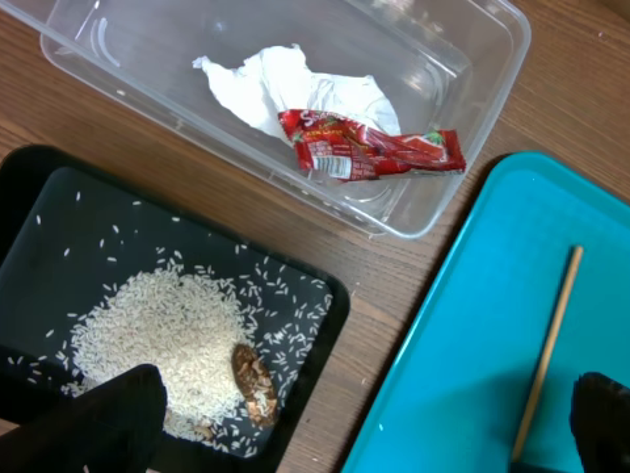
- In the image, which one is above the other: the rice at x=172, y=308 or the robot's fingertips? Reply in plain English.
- In the image, the rice at x=172, y=308 is above the robot's fingertips.
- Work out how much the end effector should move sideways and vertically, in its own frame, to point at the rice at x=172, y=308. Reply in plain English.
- Aligning the claw with the rice at x=172, y=308 in the gripper's frame takes 162 millimeters to the left and 133 millimeters down.
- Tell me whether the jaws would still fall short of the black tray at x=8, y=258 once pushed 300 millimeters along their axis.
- no
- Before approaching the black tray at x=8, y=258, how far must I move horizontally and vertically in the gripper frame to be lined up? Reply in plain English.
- The alignment correction needed for the black tray at x=8, y=258 in the gripper's own frame is 279 millimeters to the left and 85 millimeters down.
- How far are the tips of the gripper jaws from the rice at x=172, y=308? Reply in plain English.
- The rice at x=172, y=308 lies roughly 301 millimeters from the fingertips.
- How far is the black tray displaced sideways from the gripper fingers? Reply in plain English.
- The horizontal offset in the image from the tool tip to the black tray is 279 millimeters to the left.
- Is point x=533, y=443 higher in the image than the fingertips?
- No.
